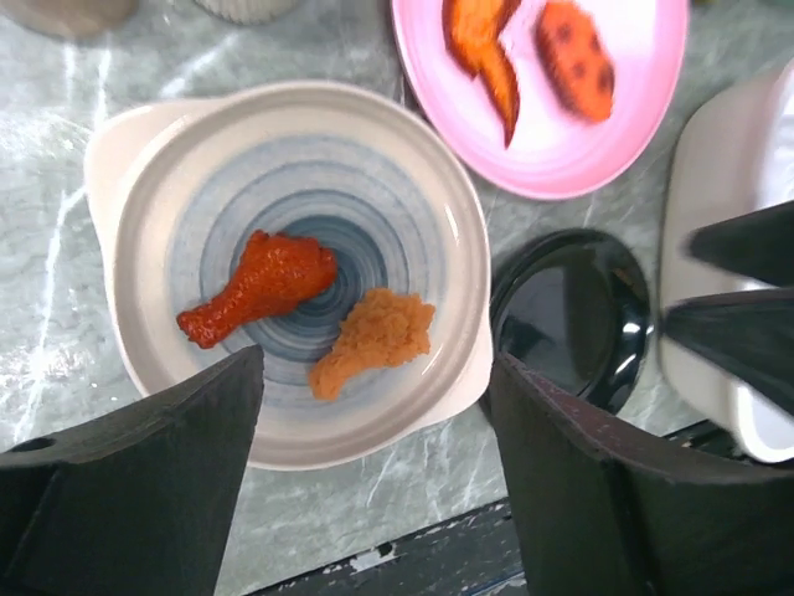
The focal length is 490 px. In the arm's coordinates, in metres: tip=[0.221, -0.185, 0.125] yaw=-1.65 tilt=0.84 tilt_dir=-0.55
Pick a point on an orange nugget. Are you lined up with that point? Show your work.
Orange nugget: at (374, 343)
Spot straight below the gripper: (298, 311)
Offset right in the picture ≈ 0.031 m
Offset up in the picture ≈ -0.015 m
Picture right, in the arm's axes = (cos(yaw), sin(yaw)) = (cos(-1.65), sin(-1.65)) = (-0.079, -0.997)
Picture up, in the arm's axes = (-sin(yaw), cos(yaw)) = (0.997, -0.079)
Move = offset right × picture right + offset up × picture up = 0.031 × (-0.079, -0.997) + (-0.015) × (0.997, -0.079) = (-0.017, -0.030) m
New position = tip + move = (0.221, -0.185) + (-0.017, -0.030) = (0.204, -0.215) m
Distance to move = √((-0.017)² + (-0.030)²) = 0.034 m
Lined up (within 0.02 m)? 0.034 ≥ 0.02, so no
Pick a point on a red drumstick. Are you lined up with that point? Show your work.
Red drumstick: at (254, 288)
Spot straight below the gripper: (298, 311)
Offset right in the picture ≈ -0.021 m
Offset up in the picture ≈ 0.013 m
Picture right, in the arm's axes = (cos(yaw), sin(yaw)) = (cos(-1.65), sin(-1.65)) = (-0.079, -0.997)
Picture up, in the arm's axes = (-sin(yaw), cos(yaw)) = (0.997, -0.079)
Move = offset right × picture right + offset up × picture up = -0.021 × (-0.079, -0.997) + 0.013 × (0.997, -0.079) = (0.015, 0.020) m
New position = tip + move = (0.221, -0.185) + (0.015, 0.020) = (0.236, -0.165) m
Distance to move = √(0.015² + 0.020²) = 0.025 m
Lined up (within 0.02 m)? 0.025 ≥ 0.02, so no
